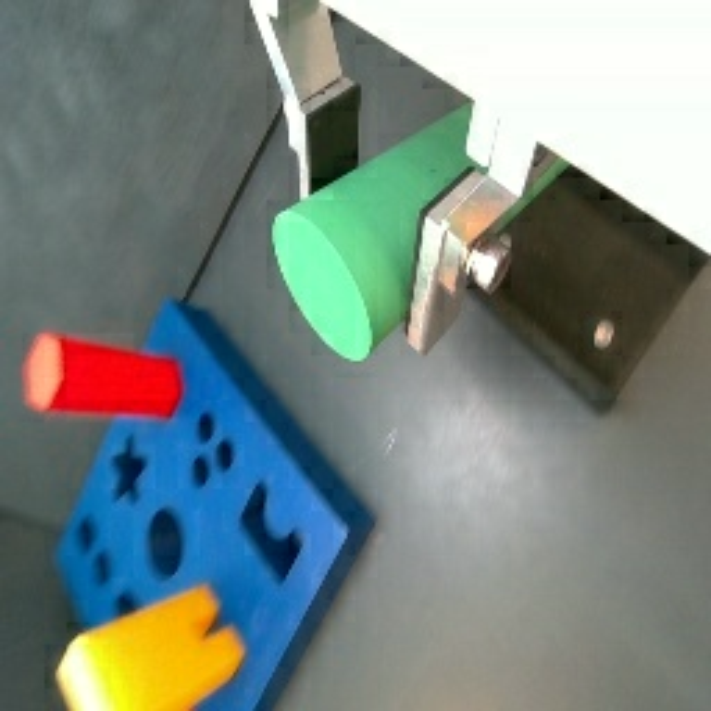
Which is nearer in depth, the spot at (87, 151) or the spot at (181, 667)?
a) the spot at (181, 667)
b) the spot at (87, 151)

a)

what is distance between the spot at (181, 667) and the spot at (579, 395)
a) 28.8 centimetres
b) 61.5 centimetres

a)

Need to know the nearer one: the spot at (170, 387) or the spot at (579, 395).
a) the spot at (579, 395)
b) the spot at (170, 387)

a)

